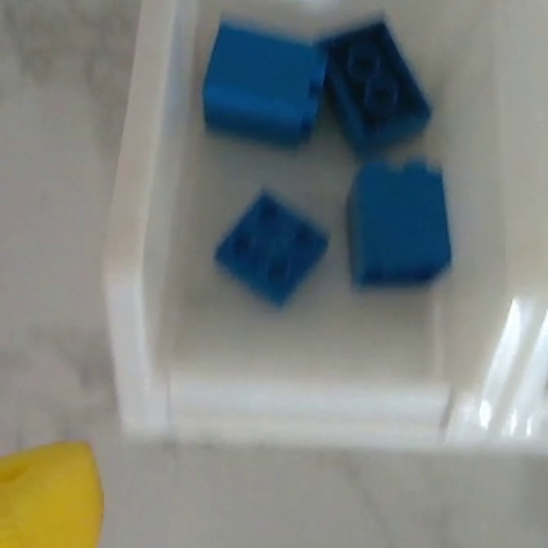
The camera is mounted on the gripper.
<question>Which way does the blue brick at x=381, y=104 travel if it's shoved outward, away from the photo's middle, left or right?
(A) right
(B) left</question>
<answer>(A) right</answer>
<question>To keep a tool well away from the blue brick at x=381, y=104, on which side of the blue lego at x=272, y=249 should it wait, left or right in the image?
(A) left
(B) right</question>
<answer>(A) left</answer>
